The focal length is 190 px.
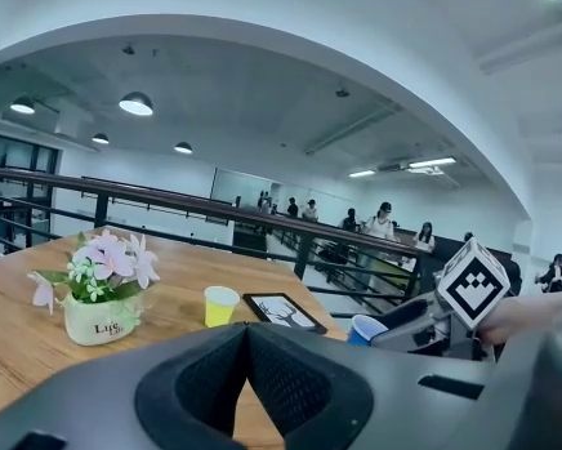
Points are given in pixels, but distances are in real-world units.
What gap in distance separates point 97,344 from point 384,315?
19.13 inches

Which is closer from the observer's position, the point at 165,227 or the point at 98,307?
the point at 98,307

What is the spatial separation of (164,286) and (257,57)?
11.495 ft

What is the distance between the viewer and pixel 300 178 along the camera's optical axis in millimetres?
5683

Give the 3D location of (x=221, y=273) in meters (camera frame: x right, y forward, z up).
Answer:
(-0.218, 0.677, -0.182)

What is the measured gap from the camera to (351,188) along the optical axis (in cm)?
613.5

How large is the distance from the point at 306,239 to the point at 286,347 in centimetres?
116.8

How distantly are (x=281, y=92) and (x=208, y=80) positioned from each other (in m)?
1.44

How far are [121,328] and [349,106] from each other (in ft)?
14.55

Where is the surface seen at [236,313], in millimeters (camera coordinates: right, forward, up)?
(-106, 450, -225)

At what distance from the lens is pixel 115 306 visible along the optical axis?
0.22 metres

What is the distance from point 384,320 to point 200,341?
0.34 m

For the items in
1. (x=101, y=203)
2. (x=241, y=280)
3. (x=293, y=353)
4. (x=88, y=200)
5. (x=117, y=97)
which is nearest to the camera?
(x=293, y=353)

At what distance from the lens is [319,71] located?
8.997 feet

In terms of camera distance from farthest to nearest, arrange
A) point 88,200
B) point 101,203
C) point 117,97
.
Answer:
point 88,200 → point 117,97 → point 101,203

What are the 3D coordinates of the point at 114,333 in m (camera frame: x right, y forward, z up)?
(-0.267, 0.219, -0.182)

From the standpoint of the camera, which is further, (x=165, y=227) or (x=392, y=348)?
(x=165, y=227)

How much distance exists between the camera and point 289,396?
67 mm

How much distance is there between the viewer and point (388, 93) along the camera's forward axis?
1356 millimetres

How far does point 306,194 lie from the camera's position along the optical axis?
5690 mm

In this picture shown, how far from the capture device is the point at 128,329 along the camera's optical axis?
248 millimetres

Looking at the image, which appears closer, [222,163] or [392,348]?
[392,348]

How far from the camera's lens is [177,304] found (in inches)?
15.73
